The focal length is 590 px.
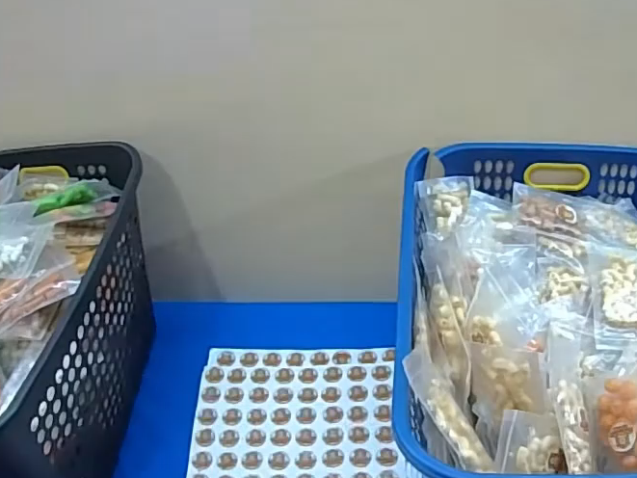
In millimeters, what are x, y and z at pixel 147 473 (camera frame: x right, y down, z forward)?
(-263, 337, 802)

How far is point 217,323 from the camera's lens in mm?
1071

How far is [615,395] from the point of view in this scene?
0.580 meters

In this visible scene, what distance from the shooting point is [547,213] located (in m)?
0.766

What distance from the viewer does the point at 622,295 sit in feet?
2.203

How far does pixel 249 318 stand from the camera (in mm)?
1077

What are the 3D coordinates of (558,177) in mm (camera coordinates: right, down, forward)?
(360, -98, 842)

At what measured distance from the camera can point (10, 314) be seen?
2.334 feet

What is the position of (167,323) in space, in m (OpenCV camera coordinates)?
(-0.284, 0.151, 1.071)

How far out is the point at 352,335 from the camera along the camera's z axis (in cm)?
102.6

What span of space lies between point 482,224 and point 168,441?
22.19 inches

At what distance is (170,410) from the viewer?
2.915 feet

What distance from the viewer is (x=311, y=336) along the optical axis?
1026 millimetres
